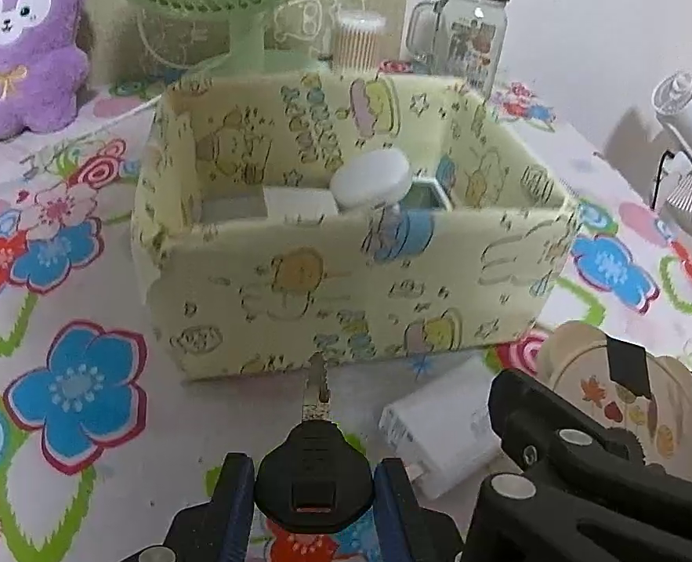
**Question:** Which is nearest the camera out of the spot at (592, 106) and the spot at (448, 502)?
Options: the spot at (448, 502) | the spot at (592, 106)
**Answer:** the spot at (448, 502)

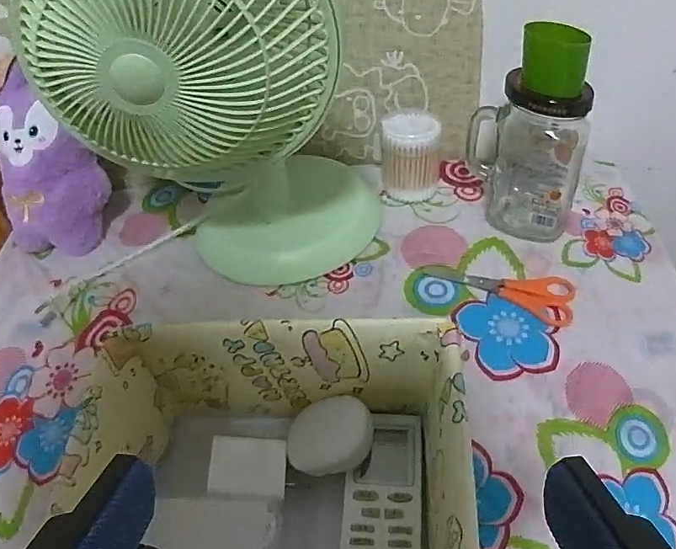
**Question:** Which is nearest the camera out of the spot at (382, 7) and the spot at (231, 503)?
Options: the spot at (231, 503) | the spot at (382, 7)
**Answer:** the spot at (231, 503)

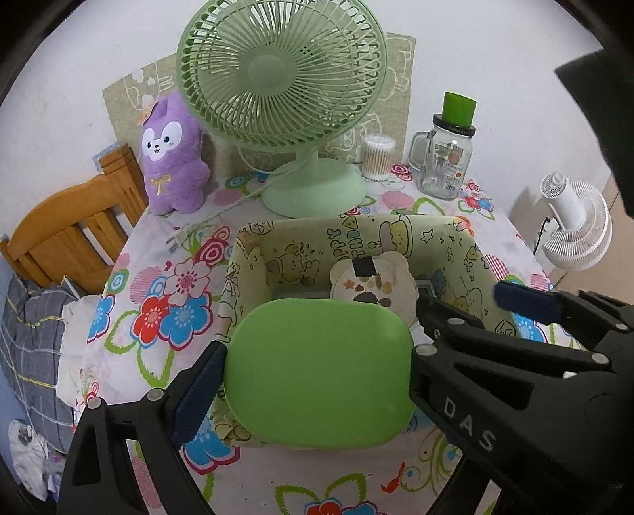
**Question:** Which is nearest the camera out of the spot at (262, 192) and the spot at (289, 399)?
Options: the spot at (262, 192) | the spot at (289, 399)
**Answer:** the spot at (289, 399)

